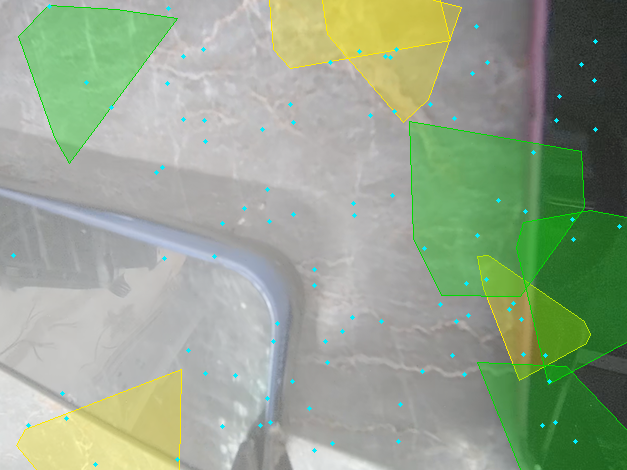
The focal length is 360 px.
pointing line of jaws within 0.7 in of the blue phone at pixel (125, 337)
no
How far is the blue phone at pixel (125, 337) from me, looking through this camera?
around 4.4 in
